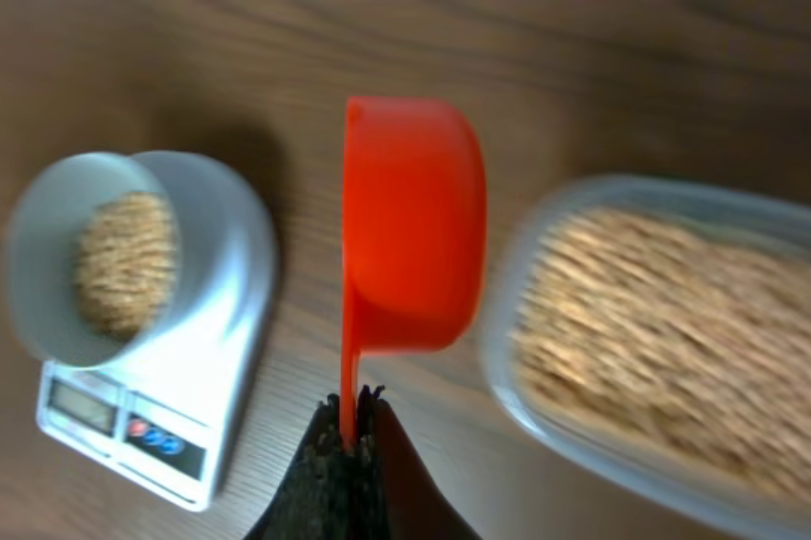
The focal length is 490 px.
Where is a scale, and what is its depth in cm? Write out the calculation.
Location: (141, 411)
Opposite edges: (112, 468), (235, 173)
Apparent span = √((235 − 112)² + (468 − 173)²) = 320 px
Real span ≈ 21.9 cm
Distance = focal length × real span ÷ apparent span = 490 × 21.9 ÷ 320 = 33.5 cm
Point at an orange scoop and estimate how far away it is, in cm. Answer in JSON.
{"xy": [415, 192], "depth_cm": 9.0}
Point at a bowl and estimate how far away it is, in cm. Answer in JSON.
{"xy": [753, 219], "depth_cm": 18.5}
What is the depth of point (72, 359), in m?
0.269
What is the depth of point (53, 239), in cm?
30.2
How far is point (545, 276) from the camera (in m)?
0.214
